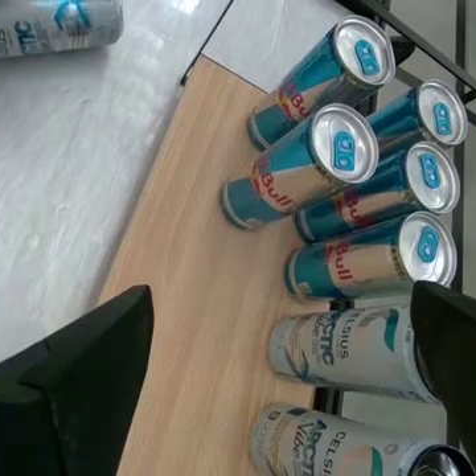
to get to the silver can at [307, 442], which way does the gripper go and how far on each axis
a: 3.6 centimetres to the right / 17.0 centimetres up / 12.0 centimetres forward
b: 3.6 centimetres to the left / 17.0 centimetres up / 12.0 centimetres forward
c: 3.6 centimetres to the right / 17.0 centimetres down / 12.0 centimetres forward
d: 3.6 centimetres to the left / 17.0 centimetres down / 12.0 centimetres forward
Answer:
c: 3.6 centimetres to the right / 17.0 centimetres down / 12.0 centimetres forward
Please say distance from gripper finger tip until the blue-and-silver canned beverage at [368, 263].
a: 11.0 centimetres
b: 20.1 centimetres
Answer:
b: 20.1 centimetres
how far is the blue canned beverage at [425, 117] away from the gripper tips
a: 45.3 centimetres
b: 26.0 centimetres
c: 14.9 centimetres
Answer:
b: 26.0 centimetres
